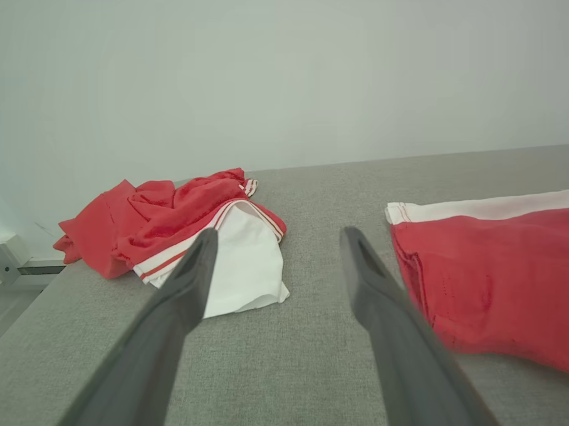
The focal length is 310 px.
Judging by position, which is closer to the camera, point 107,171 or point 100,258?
point 100,258

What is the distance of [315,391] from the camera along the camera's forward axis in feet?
0.633

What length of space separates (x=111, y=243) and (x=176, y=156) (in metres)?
0.400

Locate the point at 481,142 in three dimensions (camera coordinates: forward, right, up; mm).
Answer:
(639, 406, 144)

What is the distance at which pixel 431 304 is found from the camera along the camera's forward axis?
0.213 m

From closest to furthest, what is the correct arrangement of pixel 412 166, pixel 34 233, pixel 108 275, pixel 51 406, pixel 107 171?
1. pixel 51 406
2. pixel 108 275
3. pixel 412 166
4. pixel 107 171
5. pixel 34 233

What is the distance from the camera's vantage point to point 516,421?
0.536 ft

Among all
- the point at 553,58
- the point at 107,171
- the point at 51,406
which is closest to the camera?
the point at 51,406

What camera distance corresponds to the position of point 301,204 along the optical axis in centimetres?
37.8

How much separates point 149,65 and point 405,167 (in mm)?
525

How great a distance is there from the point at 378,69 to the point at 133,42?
474 millimetres

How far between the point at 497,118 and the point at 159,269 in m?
0.680

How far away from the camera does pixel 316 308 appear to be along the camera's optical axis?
242 millimetres

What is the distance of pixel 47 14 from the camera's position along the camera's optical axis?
1.900 ft

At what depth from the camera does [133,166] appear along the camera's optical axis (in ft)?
2.341

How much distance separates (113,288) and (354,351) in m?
0.244

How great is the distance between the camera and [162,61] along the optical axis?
607 mm

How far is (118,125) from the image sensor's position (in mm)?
672

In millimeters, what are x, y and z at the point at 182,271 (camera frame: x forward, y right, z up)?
(89, -30, -17)

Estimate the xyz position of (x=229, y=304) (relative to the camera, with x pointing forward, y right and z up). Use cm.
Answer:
(24.2, -4.4, -7.5)

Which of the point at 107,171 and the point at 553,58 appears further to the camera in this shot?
the point at 107,171

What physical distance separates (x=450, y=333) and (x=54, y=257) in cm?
103.3
